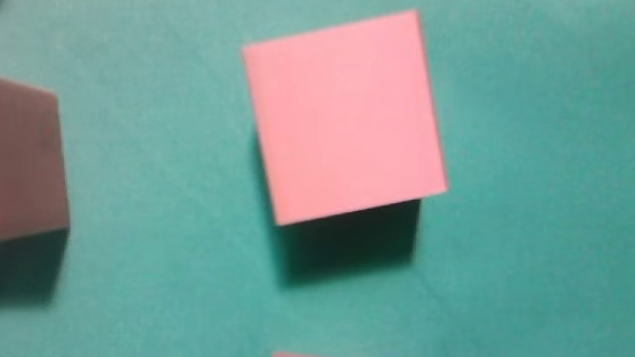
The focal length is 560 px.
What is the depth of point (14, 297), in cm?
13.2
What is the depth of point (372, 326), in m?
0.13
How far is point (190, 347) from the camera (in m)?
0.13
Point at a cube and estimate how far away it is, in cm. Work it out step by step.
Location: (341, 94)
Endpoints: (329, 27), (364, 208)
Apparent size = sqrt((364 - 329)^2 + (208 - 27)^2) = 184 px
Physical size: about 3.1 cm
Depth = focal length * physical size / apparent size = 560 * 3.1 / 184 = 9.4 cm
